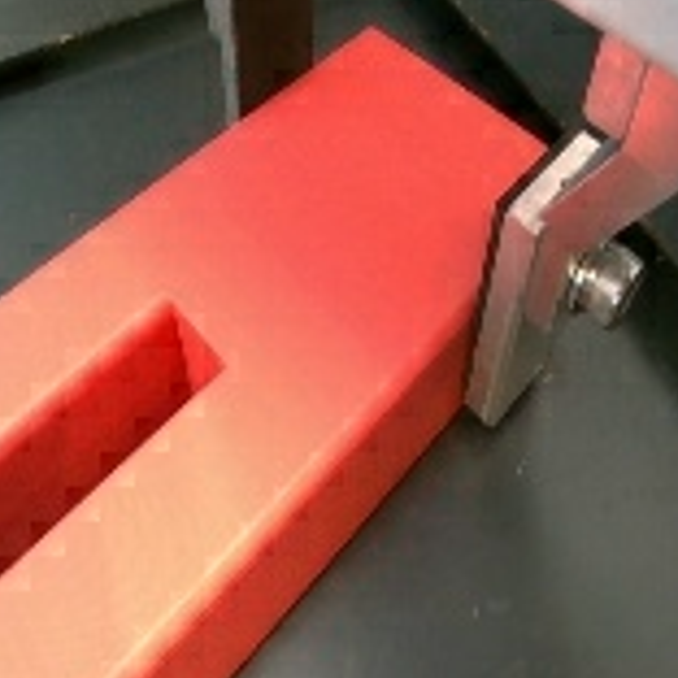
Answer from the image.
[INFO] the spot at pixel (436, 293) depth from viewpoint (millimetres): 133
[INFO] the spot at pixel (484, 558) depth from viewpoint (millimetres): 123
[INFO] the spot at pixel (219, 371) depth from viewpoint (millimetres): 126
